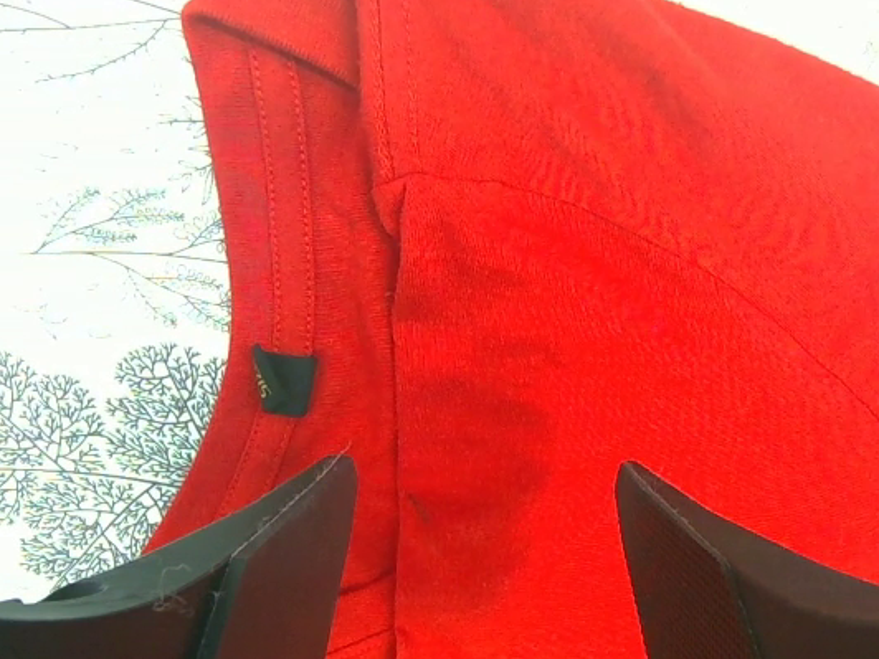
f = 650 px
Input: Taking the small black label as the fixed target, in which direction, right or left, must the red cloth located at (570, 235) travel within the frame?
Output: left
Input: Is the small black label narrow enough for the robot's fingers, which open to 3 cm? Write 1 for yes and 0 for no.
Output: 1
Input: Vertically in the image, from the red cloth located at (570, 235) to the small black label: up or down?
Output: down
